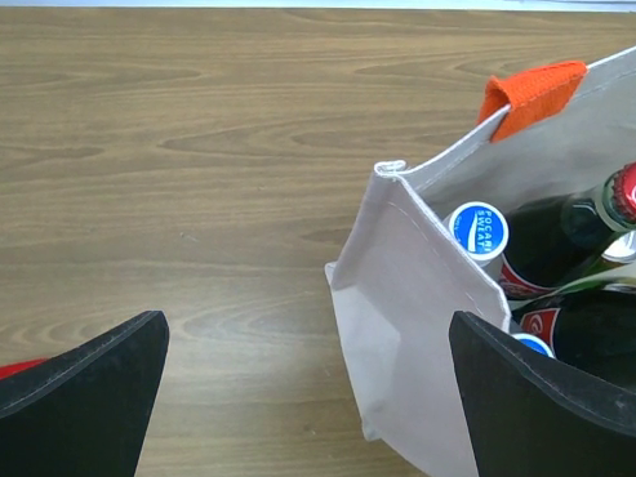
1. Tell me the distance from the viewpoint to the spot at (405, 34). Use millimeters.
Estimated at 505 mm.
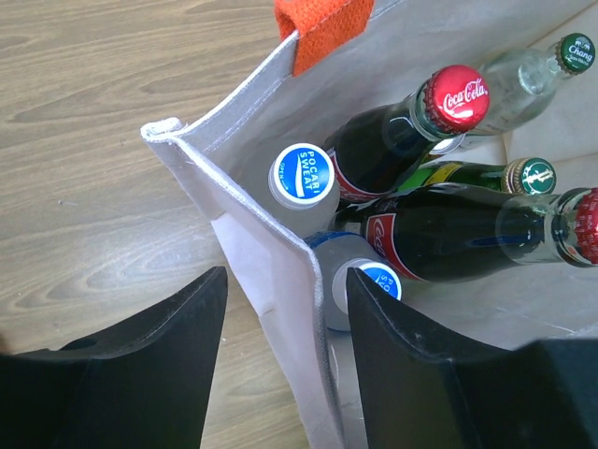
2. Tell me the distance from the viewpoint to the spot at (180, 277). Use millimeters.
Estimated at 361 mm.
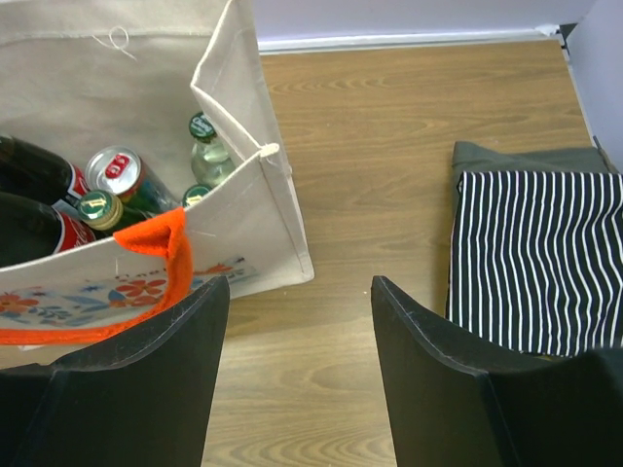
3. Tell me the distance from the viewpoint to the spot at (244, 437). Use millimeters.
Estimated at 388 mm.
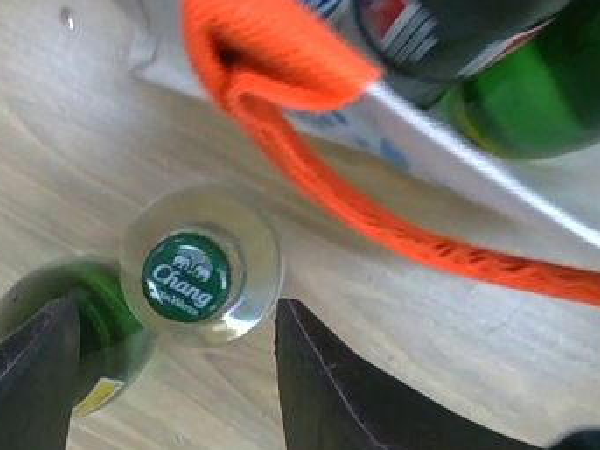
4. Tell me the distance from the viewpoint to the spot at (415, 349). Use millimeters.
Estimated at 377 mm.
